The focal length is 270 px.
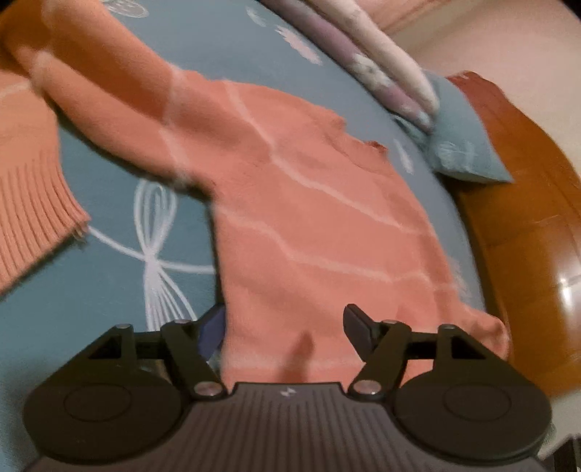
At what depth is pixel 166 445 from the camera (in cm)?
3.6

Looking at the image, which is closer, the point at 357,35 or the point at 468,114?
the point at 357,35

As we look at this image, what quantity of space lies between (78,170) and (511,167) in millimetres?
1349

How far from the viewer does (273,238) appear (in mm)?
185

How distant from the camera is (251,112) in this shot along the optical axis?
230mm

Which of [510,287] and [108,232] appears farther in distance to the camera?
[510,287]

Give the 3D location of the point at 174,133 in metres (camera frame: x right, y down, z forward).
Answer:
(-0.072, -0.071, 0.152)

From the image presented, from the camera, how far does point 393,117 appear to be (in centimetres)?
85.0

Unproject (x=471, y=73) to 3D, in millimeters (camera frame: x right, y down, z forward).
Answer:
(1171, -1092, 1156)

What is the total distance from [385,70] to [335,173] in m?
0.723

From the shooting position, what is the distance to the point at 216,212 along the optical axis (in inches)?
6.35

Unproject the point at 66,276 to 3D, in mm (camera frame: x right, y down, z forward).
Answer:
(-103, 15, 94)

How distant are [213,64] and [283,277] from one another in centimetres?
24.4

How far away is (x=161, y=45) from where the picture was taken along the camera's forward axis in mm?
198

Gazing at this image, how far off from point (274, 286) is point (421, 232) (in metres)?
0.317

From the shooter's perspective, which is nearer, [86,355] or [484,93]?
[86,355]

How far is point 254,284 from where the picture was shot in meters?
0.159

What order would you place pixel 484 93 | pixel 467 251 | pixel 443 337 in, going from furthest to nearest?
pixel 484 93 → pixel 467 251 → pixel 443 337

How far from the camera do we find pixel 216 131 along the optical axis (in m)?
0.178

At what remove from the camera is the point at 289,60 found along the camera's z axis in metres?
0.404

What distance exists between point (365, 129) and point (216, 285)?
0.484 metres

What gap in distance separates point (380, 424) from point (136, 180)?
0.161 m

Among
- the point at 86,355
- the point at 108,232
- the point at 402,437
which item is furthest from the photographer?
the point at 108,232
